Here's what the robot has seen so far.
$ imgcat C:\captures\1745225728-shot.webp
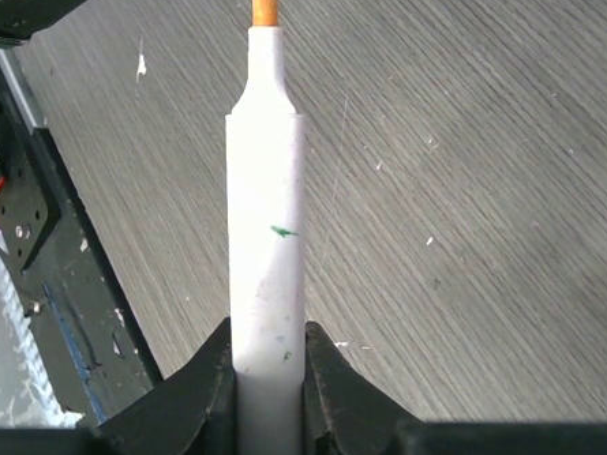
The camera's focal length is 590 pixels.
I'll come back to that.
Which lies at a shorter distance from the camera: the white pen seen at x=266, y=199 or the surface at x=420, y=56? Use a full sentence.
In the depth comparison of the white pen seen at x=266, y=199 and the surface at x=420, y=56, the closer one is the white pen seen at x=266, y=199.
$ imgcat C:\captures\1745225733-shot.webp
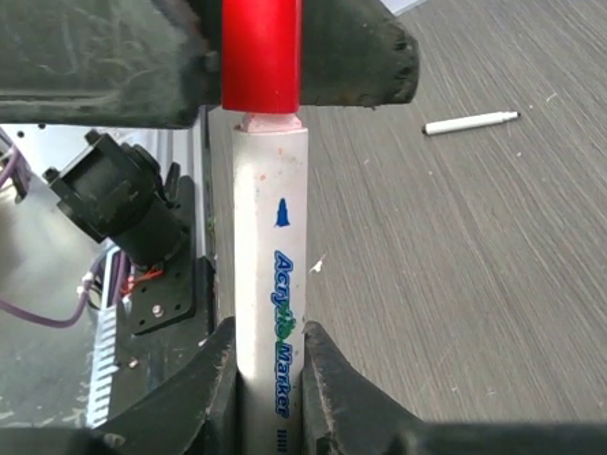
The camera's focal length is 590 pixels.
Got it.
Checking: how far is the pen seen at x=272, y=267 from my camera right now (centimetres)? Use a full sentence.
Seen from the camera, the pen seen at x=272, y=267 lies at a depth of 10.1 cm.
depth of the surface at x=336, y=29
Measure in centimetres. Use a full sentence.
Judging by eye, the surface at x=336, y=29 is 12.8 cm from the camera.
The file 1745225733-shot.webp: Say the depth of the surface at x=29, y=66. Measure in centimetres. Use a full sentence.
Measured from the camera, the surface at x=29, y=66 is 9.2 cm away.
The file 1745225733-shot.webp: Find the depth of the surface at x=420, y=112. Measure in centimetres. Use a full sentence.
The distance between the camera and the surface at x=420, y=112 comes out to 57.8 cm.
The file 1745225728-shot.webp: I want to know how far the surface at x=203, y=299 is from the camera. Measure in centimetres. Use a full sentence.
The distance between the lens and the surface at x=203, y=299 is 29.0 cm.
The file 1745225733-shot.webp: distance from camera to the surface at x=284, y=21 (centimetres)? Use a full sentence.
The surface at x=284, y=21 sits 9.1 cm from the camera.
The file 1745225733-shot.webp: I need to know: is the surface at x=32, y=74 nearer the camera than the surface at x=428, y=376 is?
yes
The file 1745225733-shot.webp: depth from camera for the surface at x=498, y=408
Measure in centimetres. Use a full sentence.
The surface at x=498, y=408 lies at roughly 36.6 cm from the camera.
